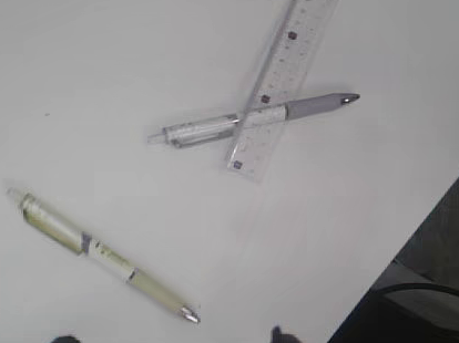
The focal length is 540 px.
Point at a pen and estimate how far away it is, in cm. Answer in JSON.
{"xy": [38, 212], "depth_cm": 34.5}
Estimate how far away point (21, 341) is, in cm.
34.8
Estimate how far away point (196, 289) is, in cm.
36.4
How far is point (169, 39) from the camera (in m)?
0.370
